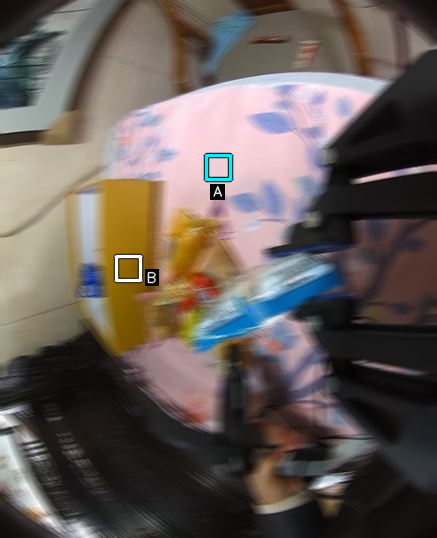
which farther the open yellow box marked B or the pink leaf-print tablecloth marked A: The open yellow box
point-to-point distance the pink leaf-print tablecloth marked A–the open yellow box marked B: 21.8 cm
